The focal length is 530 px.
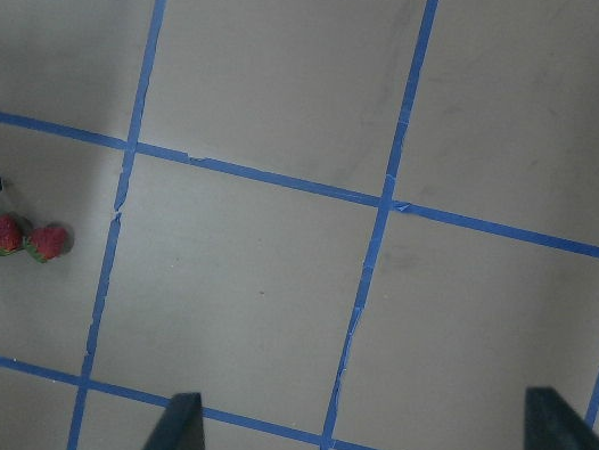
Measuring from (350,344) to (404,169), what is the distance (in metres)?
0.173

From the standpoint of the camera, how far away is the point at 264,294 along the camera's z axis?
506 millimetres

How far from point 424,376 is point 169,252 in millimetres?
270

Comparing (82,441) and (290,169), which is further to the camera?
(82,441)

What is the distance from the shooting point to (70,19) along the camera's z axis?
0.497 metres

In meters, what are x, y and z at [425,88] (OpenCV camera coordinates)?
(0.115, -0.125, 0.477)

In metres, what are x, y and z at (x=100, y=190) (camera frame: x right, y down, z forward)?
(-0.189, -0.033, 0.510)

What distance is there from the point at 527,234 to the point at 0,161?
503mm

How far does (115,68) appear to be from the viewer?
498 millimetres

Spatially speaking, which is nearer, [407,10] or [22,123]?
[407,10]

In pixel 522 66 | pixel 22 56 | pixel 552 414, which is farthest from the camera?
pixel 22 56

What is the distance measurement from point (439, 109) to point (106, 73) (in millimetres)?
311

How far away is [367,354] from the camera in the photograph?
0.503m

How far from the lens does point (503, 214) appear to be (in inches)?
18.95

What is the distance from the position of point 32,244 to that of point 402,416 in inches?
14.93

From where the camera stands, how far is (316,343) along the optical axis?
19.94 inches

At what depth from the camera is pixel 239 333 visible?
512 mm

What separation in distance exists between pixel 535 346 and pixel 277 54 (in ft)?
1.194

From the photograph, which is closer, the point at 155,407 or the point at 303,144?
the point at 303,144

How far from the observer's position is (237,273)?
1.662ft

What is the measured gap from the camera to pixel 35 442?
538 millimetres

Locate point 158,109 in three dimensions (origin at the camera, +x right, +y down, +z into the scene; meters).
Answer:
(-0.132, -0.108, 0.498)

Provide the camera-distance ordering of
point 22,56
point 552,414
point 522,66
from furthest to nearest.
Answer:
point 22,56 → point 522,66 → point 552,414
